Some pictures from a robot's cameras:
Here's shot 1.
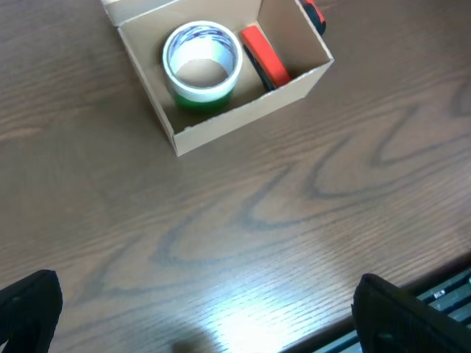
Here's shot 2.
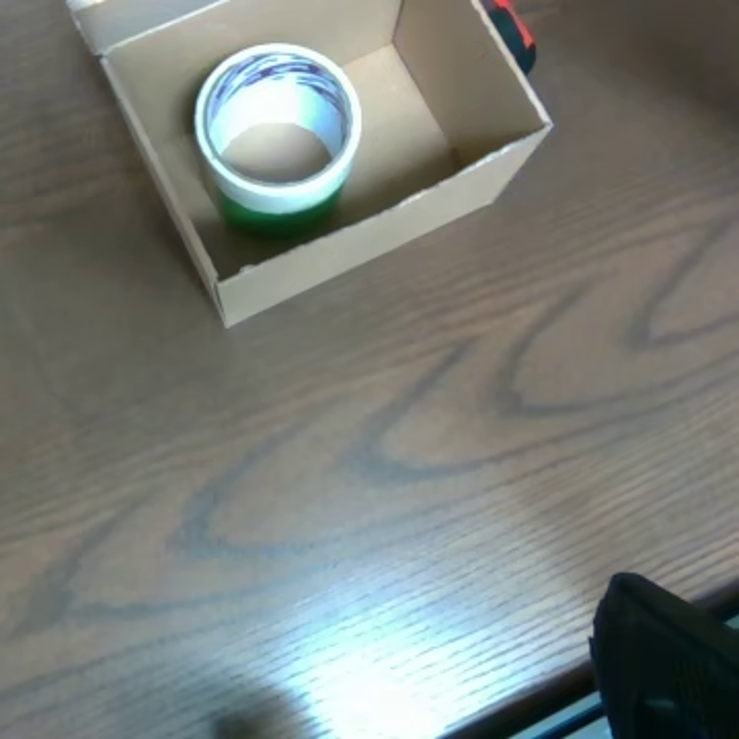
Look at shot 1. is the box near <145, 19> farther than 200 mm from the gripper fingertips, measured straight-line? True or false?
True

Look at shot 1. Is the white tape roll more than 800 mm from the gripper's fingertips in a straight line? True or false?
False

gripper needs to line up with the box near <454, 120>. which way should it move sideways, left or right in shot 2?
Right

